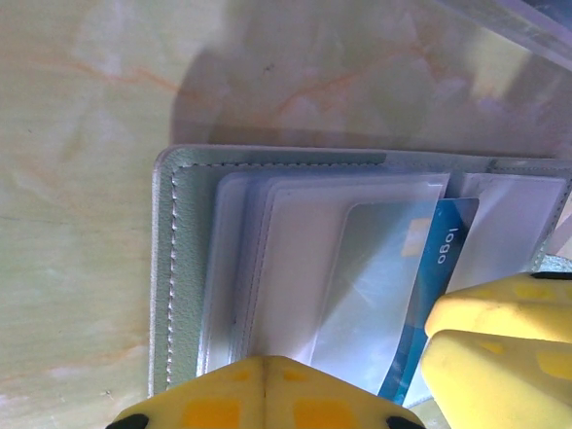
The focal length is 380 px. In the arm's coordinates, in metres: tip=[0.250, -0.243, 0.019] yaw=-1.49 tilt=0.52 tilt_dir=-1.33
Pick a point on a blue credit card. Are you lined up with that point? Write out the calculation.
Blue credit card: pixel (453, 214)
Going straight down, the gripper lands at: (265, 352)
Offset right in the picture ~ 0.063 m
Offset up in the picture ~ 0.026 m
Picture right, in the arm's axes = (cos(yaw), sin(yaw)) = (cos(-1.49), sin(-1.49)) = (0.081, -0.997)
Picture up, in the arm's axes = (-sin(yaw), cos(yaw)) = (0.997, 0.081)
Move = offset right * picture right + offset up * picture up = 0.063 * (0.081, -0.997) + 0.026 * (0.997, 0.081) = (0.031, -0.061) m
Goal = tip + move = (0.250, -0.243) + (0.031, -0.061) = (0.281, -0.304) m
Length of the move = sqrt(0.031**2 + (-0.061)**2) = 0.068 m
Lined up (within 0.02 m)? 0.068 >= 0.02, so no
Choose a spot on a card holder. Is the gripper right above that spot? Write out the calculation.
Card holder: pixel (190, 172)
Going straight down, the gripper lands at: (265, 352)
Offset right in the picture ~ -0.014 m
Offset up in the picture ~ 0.047 m
Picture right, in the arm's axes = (cos(yaw), sin(yaw)) = (cos(-1.49), sin(-1.49)) = (0.081, -0.997)
Picture up, in the arm's axes = (-sin(yaw), cos(yaw)) = (0.997, 0.081)
Move = offset right * picture right + offset up * picture up = -0.014 * (0.081, -0.997) + 0.047 * (0.997, 0.081) = (0.046, 0.018) m
Goal = tip + move = (0.250, -0.243) + (0.046, 0.018) = (0.296, -0.225) m
Length of the move = sqrt(0.046**2 + 0.018**2) = 0.049 m
Lined up (within 0.02 m)? 0.049 >= 0.02, so no
